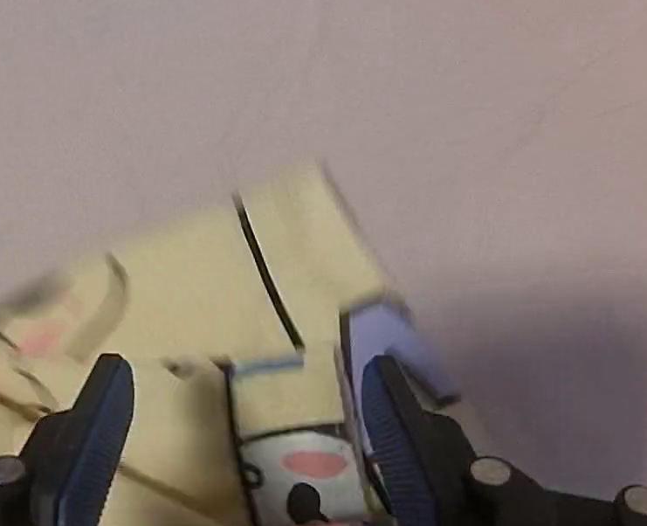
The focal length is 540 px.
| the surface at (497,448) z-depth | 13.7 cm |
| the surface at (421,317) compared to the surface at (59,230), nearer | The surface at (421,317) |
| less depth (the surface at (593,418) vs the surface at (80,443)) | The surface at (80,443) |
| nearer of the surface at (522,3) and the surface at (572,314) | The surface at (572,314) |
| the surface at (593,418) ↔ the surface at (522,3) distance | 15.9 cm |
